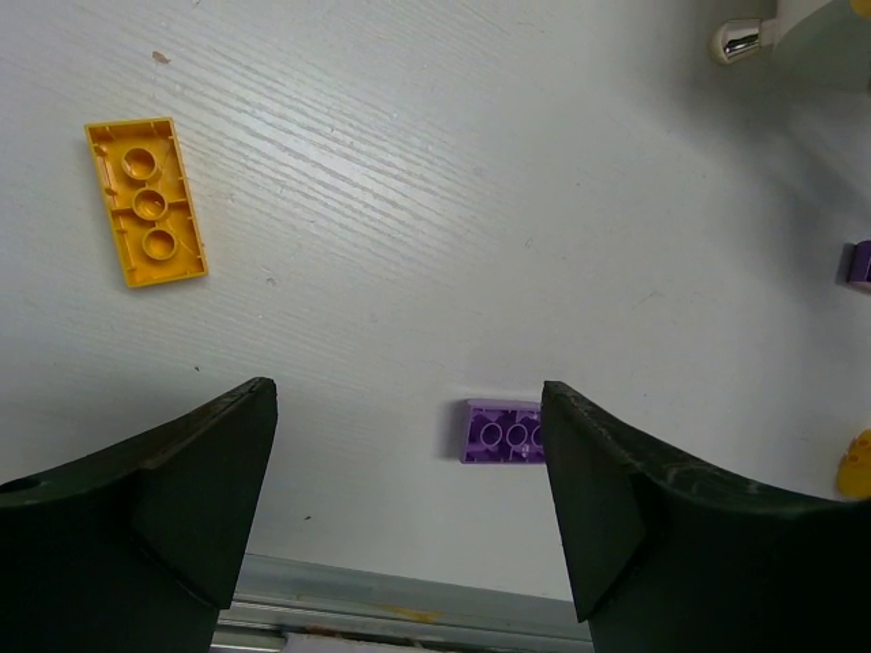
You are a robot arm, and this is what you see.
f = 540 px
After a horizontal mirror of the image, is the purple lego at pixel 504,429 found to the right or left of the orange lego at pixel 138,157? Left
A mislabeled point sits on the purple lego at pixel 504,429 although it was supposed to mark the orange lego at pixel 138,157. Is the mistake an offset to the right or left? Right
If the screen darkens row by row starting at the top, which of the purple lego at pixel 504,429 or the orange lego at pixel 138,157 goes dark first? The orange lego
